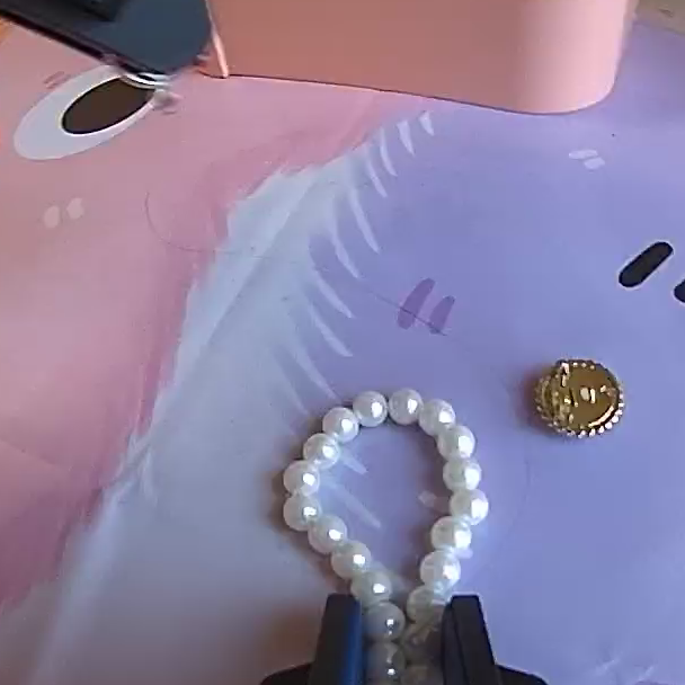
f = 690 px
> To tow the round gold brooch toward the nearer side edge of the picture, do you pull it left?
no
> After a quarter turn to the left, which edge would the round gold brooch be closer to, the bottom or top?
top
